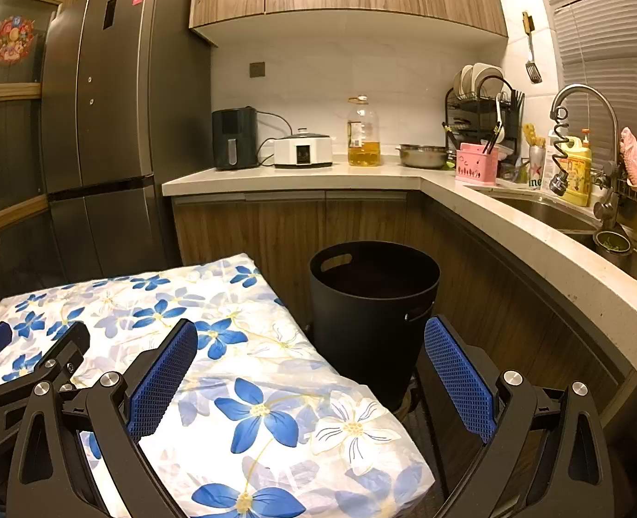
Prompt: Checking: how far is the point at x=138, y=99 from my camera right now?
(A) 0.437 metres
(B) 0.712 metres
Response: B

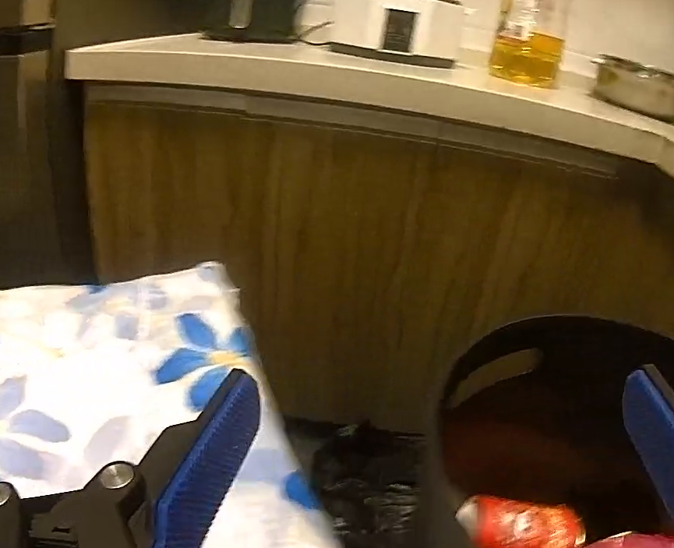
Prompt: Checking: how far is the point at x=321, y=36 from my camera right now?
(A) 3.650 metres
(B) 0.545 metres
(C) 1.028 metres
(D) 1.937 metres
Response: C

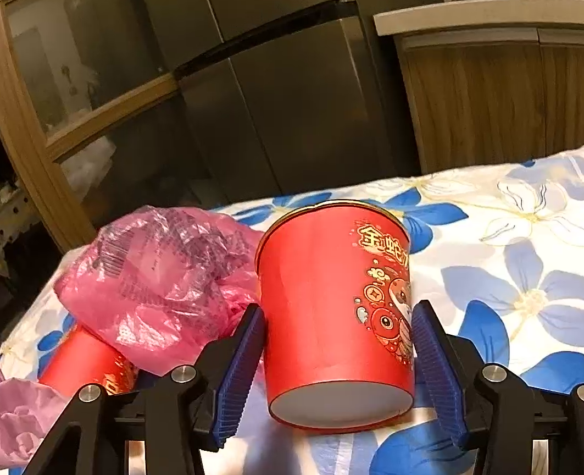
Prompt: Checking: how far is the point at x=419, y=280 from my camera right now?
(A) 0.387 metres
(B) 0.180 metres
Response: B

